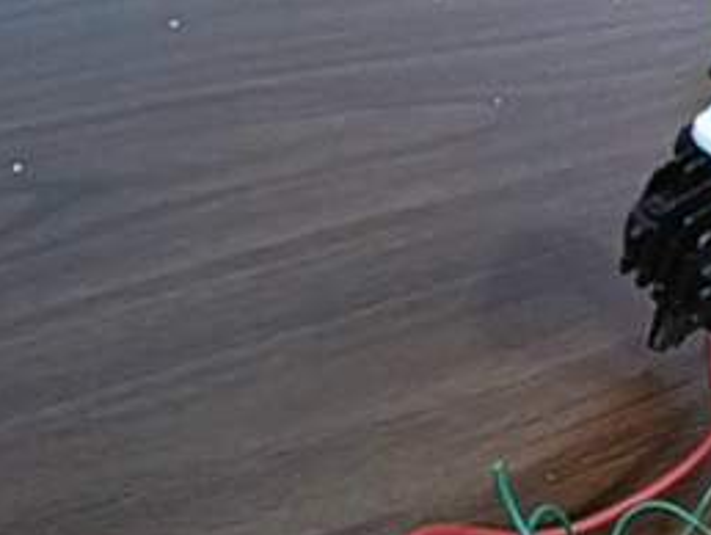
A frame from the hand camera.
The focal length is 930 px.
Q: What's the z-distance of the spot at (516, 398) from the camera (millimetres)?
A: about 291 millimeters
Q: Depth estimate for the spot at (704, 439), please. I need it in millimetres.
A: about 289 millimeters
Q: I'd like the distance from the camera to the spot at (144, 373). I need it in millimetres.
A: about 277 millimeters
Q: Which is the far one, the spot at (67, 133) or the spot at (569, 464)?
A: the spot at (67, 133)
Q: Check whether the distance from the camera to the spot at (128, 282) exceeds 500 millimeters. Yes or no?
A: no
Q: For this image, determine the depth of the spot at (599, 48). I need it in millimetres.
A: about 460 millimeters
